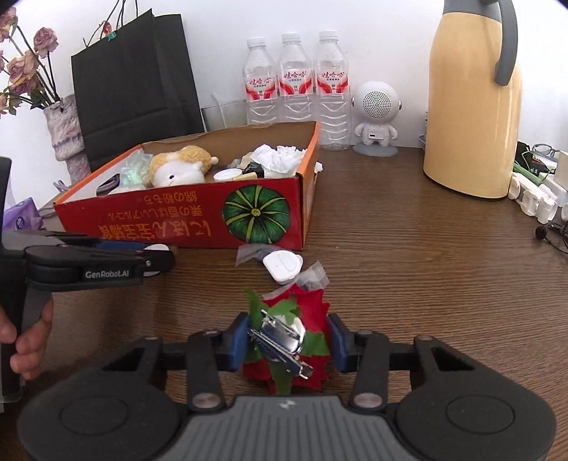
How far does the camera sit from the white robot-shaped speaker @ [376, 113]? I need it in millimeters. I'd estimate 410 millimeters.
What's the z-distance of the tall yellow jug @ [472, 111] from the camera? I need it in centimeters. I'd say 24.9 centimeters.
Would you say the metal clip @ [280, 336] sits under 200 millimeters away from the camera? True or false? True.
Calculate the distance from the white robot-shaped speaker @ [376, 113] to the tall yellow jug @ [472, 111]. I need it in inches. Close to 7.2 inches.
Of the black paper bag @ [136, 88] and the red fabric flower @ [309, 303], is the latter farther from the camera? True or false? False.
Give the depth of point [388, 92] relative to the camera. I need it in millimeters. The depth is 389 millimeters.
